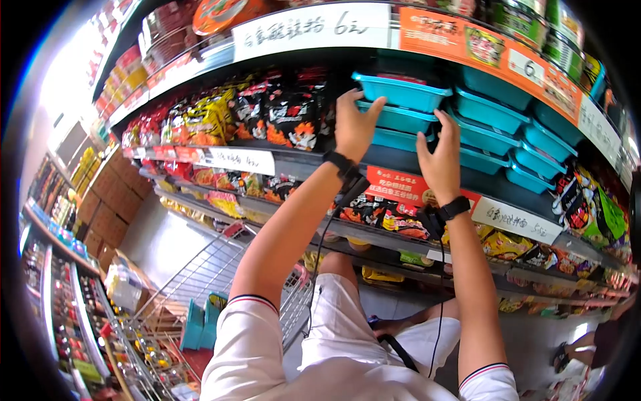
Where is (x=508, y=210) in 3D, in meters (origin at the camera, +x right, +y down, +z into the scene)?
(0.383, -0.012, 0.332)

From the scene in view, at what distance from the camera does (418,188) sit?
0.393 metres

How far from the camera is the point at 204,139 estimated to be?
1.667 ft

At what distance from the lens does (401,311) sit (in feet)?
3.484

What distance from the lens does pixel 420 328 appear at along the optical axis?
23.52 inches

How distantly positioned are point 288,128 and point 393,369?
0.599m

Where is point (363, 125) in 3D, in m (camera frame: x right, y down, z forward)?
(0.049, -0.152, 0.321)

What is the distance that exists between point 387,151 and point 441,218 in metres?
0.203

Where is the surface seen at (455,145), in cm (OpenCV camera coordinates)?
(21.0, -12.2, 29.7)

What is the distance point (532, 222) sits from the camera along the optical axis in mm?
313

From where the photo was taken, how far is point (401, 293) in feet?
3.378

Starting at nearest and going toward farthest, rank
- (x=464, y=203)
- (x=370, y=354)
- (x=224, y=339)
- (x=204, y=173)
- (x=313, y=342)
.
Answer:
(x=224, y=339), (x=464, y=203), (x=370, y=354), (x=313, y=342), (x=204, y=173)

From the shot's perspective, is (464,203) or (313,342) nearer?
(464,203)

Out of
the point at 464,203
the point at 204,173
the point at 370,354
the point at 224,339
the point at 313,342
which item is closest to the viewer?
the point at 224,339

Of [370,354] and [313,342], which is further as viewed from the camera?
[313,342]

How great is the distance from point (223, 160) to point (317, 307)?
1.795 feet

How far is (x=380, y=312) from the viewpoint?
1103 mm

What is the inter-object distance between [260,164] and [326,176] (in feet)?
0.901

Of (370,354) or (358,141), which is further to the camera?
(370,354)

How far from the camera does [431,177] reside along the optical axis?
31.7 centimetres

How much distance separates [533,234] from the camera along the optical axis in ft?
1.053

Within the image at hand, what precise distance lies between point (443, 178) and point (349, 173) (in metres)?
0.157

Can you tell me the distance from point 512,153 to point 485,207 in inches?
6.83
